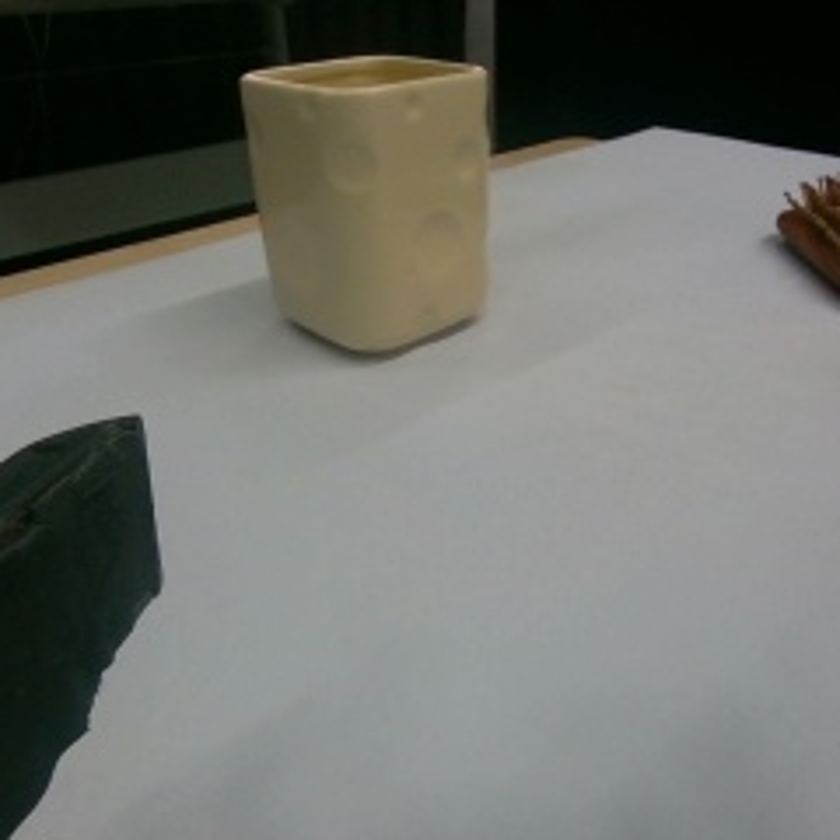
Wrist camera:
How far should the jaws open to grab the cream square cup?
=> 4 in
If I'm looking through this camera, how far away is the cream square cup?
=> 11 in
